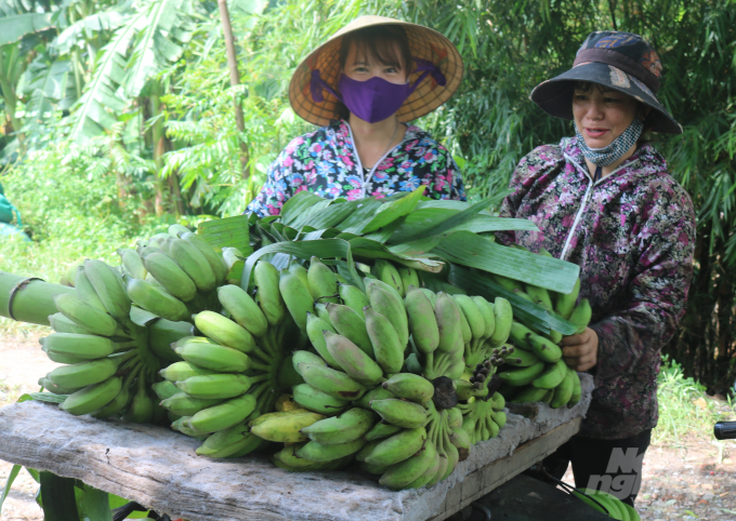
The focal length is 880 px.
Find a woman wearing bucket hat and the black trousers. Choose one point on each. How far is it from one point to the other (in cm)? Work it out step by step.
Woman wearing bucket hat: at (609, 245), depth ≈ 214.6 cm
Black trousers: at (603, 464), depth ≈ 229.6 cm
Difference in the image plane ≈ 57.0 cm
Depth difference = 229.6 - 214.6 = 15.0 cm
Distance = √(difference in the image plane² + depth difference²) = √(57.0² + 15.0²) = 58.9 cm
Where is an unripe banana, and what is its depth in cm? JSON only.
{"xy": [215, 386], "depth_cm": 152.4}
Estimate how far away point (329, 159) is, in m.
2.464
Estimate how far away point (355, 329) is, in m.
1.535
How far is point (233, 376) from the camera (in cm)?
154.8
